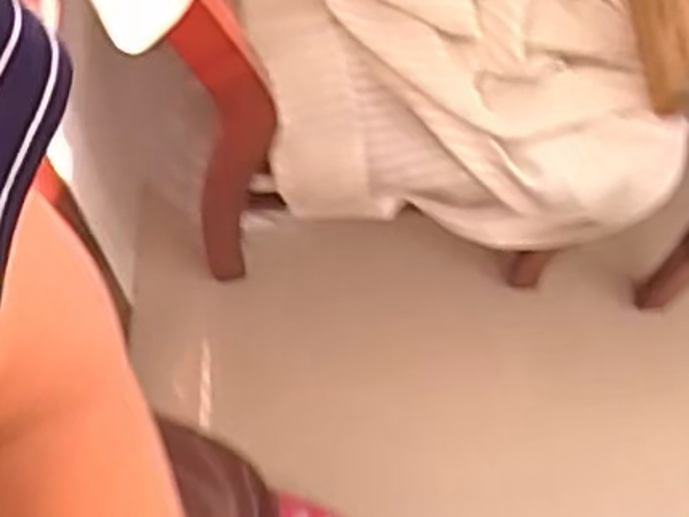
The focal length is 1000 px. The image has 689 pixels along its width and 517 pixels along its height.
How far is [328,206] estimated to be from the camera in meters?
0.882

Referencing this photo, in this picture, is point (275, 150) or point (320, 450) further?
point (320, 450)

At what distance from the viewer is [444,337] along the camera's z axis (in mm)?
1254

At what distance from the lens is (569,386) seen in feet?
4.084

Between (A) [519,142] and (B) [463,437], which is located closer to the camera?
(A) [519,142]

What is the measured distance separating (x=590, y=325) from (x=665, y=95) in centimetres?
45.0

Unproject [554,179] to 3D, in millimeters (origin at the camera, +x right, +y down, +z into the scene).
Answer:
(180, -69, 861)

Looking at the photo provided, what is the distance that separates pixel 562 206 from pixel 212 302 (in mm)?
482

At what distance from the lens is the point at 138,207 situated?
3.877 feet

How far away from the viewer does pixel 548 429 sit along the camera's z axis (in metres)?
1.240

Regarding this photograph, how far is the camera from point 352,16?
0.847 meters

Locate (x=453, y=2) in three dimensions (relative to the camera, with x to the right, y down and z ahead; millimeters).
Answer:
(93, -219, 846)

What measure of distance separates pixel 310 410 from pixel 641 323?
0.416 metres

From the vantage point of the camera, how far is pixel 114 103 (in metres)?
1.106

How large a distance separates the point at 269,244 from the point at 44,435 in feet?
3.070

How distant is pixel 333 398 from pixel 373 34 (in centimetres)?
53.5

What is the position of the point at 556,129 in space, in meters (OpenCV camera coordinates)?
(0.180, -0.111, 0.854)

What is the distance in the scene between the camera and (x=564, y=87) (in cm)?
86.8

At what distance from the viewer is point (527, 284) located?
1.254 m

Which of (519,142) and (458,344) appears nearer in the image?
(519,142)

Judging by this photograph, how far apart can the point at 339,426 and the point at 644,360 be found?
377mm
